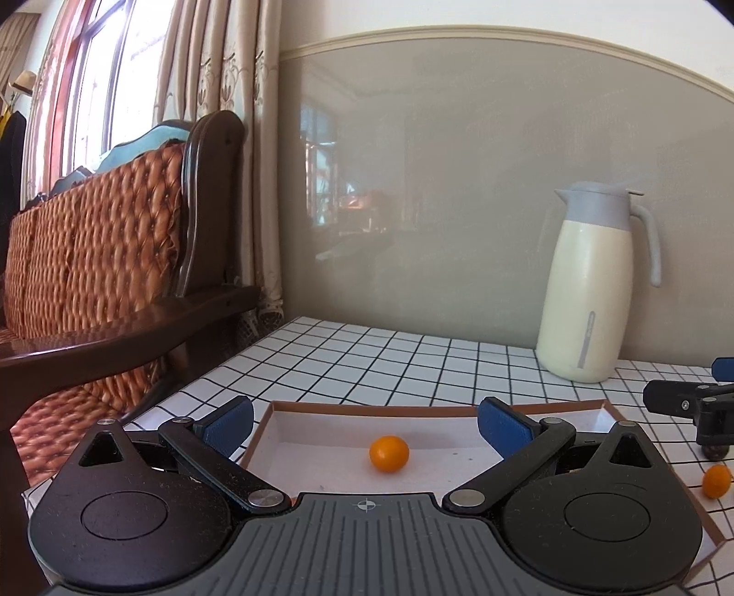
Question: What's the camera depth reading for the shallow box at (413, 410)? Use a full sentence.
Answer: Measured from the camera, the shallow box at (413, 410) is 288mm away.

Question: Compared with the wooden bench at (105, 257), is the point at (283, 408) closer to the camera?
Answer: Yes

Question: Which has the larger depth value, the point at (387, 141) or the point at (272, 245)? Use a full sentence.
Answer: Between the point at (387, 141) and the point at (272, 245), the greater distance from the camera belongs to the point at (272, 245).

